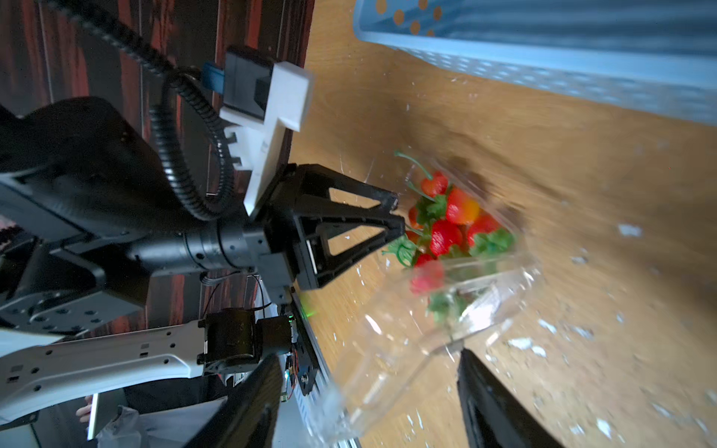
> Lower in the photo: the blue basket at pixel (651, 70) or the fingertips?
the fingertips
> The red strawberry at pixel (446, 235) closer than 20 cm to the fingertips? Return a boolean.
true
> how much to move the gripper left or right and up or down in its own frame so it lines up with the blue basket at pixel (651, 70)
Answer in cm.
6.8 cm right and 9.1 cm up
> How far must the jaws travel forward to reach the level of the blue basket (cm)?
0.6 cm
